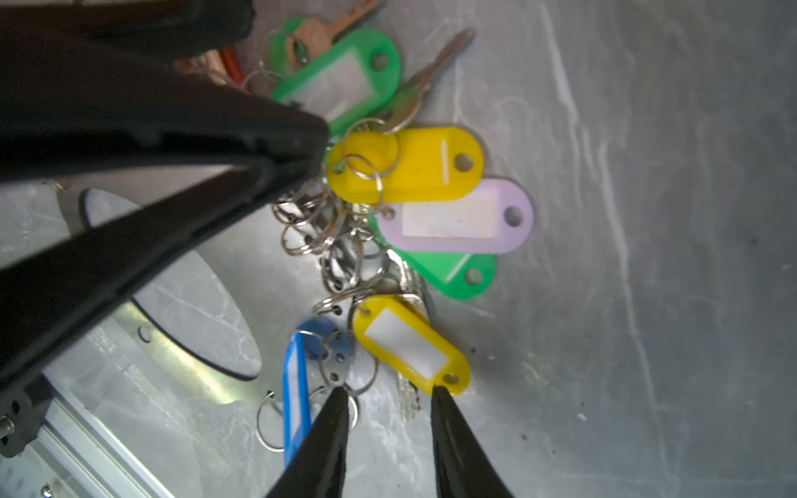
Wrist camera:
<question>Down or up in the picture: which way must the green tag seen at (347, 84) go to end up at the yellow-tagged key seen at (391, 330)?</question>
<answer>Down</answer>
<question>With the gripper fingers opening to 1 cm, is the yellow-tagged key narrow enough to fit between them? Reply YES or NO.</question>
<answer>NO</answer>
